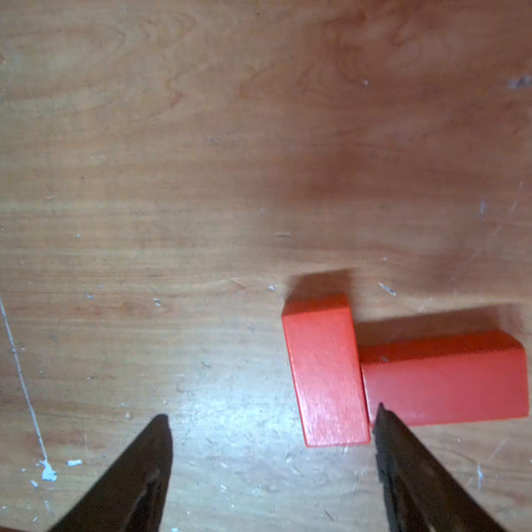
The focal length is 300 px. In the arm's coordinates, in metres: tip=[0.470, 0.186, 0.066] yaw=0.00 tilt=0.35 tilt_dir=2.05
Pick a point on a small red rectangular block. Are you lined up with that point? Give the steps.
Small red rectangular block: at (316, 322)
Where the gripper would land: (290, 372)
Error right in the picture ≈ 0.010 m
Error up in the picture ≈ 0.022 m
Picture right, in the arm's axes = (cos(yaw), sin(yaw)) = (cos(0.00), sin(0.00)) = (1.000, 0.000)
Picture up, in the arm's axes = (-sin(yaw), cos(yaw)) = (0.000, 1.000)
Move = error right × picture right + error up × picture up = 0.010 × (1.000, 0.000) + 0.022 × (0.000, 1.000) = (0.010, 0.022) m
New position = tip + move = (0.470, 0.186) + (0.010, 0.022) = (0.480, 0.208) m
Distance to move = √(0.010² + 0.022²) = 0.024 m
Lined up (within 0.02 m)? 0.024 ≥ 0.02, so no
